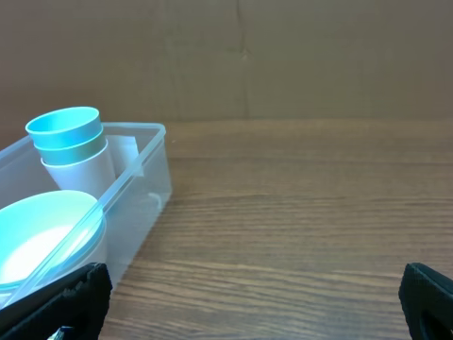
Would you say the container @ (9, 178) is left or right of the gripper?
left
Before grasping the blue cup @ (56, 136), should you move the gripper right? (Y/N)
N
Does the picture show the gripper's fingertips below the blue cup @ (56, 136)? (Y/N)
Y
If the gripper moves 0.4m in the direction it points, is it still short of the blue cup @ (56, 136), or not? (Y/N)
N
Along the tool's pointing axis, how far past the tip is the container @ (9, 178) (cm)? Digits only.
25.2
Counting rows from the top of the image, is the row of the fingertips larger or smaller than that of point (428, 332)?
smaller
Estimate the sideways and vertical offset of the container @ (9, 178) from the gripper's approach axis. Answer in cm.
left by 29.1 and down by 9.0
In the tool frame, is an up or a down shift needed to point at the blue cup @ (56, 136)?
down
